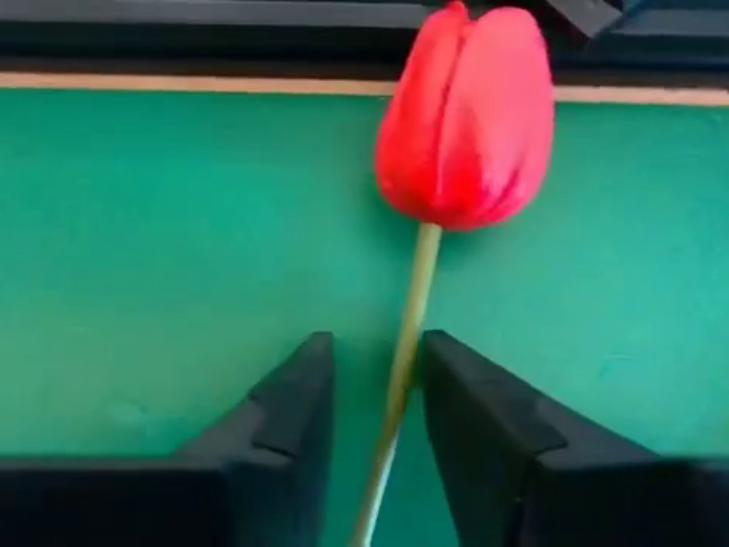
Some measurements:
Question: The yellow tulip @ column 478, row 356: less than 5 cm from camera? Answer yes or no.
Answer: not found

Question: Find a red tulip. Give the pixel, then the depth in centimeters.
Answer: column 465, row 113, 8.7 cm

